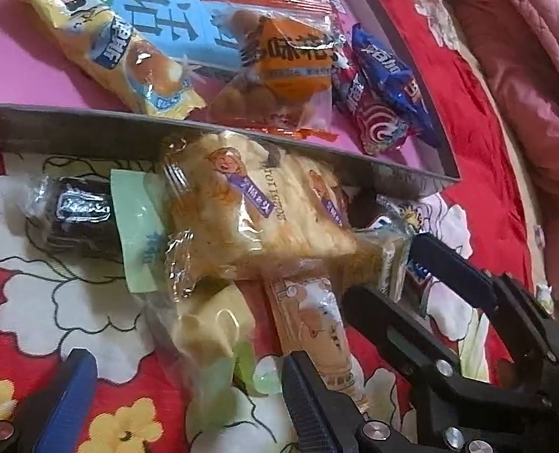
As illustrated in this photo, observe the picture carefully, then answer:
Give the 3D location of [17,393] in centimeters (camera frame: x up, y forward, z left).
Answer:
(-5.1, 8.4, 7.7)

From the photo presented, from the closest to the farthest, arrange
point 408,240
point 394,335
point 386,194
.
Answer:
point 394,335 < point 408,240 < point 386,194

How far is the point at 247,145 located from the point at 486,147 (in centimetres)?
38.7

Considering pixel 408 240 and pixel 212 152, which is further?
pixel 408 240

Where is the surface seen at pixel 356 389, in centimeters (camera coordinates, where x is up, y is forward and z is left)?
(-7.0, 15.1, -3.6)

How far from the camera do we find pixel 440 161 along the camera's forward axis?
25.4 centimetres

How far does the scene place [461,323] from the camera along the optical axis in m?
0.236

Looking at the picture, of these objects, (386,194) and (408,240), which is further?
(386,194)

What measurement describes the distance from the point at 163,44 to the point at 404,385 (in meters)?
0.220

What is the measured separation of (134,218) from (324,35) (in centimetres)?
12.0

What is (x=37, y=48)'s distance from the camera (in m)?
0.122

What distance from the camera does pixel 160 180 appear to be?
119 millimetres

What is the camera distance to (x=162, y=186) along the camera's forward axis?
0.119 metres

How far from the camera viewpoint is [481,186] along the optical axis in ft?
1.157

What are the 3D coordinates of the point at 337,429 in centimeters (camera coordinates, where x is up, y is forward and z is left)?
(-4.7, 7.9, -1.6)

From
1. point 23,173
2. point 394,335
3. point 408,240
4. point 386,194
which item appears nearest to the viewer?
point 23,173

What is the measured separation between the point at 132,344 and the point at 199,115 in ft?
0.311

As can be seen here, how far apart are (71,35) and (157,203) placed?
0.265ft

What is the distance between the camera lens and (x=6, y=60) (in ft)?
0.368

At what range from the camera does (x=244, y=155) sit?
12.2 cm

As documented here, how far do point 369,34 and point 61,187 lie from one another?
22.0 centimetres

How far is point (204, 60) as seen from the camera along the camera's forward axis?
17.5cm

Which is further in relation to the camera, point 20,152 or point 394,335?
point 394,335
